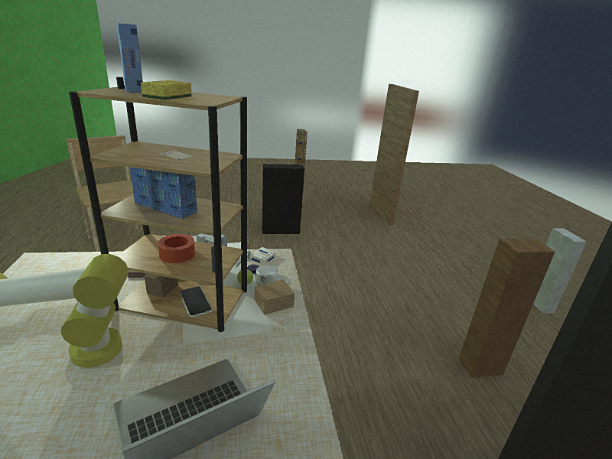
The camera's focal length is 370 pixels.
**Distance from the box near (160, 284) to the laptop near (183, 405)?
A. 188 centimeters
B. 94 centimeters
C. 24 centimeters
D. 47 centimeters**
D.

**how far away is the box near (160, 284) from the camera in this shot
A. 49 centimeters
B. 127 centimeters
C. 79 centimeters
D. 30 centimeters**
B.

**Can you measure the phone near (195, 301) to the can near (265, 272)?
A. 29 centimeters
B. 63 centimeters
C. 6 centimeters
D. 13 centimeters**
A.

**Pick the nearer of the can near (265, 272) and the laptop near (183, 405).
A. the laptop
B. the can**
A.

